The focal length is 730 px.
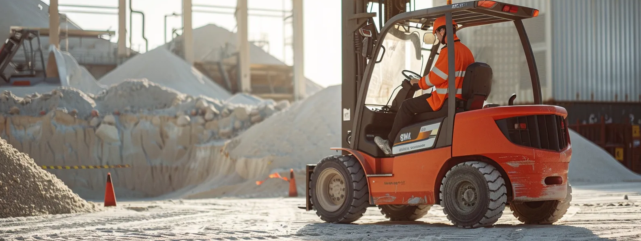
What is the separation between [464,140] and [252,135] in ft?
49.1

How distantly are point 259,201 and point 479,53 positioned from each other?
10.3 m

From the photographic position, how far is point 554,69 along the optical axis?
21.1m

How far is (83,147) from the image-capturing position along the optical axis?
23.8 meters

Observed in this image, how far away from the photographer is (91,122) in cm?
2411

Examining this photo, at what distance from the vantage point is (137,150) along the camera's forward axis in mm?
24143

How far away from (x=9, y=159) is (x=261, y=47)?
43828 mm

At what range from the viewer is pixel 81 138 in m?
23.8

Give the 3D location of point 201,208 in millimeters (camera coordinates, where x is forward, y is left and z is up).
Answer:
(11960, 1944, -1438)

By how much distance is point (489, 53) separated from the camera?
858 inches

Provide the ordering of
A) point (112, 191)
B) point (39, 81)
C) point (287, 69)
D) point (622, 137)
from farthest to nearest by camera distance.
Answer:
point (287, 69) > point (39, 81) > point (622, 137) > point (112, 191)

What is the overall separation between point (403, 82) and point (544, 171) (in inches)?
74.5

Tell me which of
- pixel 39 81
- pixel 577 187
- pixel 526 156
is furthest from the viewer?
pixel 39 81

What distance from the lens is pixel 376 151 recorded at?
7902 mm

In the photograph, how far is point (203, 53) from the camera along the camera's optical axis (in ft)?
188

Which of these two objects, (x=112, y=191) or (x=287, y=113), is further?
(x=287, y=113)

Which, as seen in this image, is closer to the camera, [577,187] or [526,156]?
[526,156]

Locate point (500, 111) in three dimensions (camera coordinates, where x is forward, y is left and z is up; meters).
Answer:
(6.69, -1.64, 0.08)

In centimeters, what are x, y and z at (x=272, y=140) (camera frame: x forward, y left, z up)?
(2063, 136, -57)

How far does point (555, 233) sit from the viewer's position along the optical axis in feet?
21.1

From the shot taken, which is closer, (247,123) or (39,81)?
(247,123)

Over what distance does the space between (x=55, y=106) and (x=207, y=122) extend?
4.98 metres

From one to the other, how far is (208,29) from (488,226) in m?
54.9
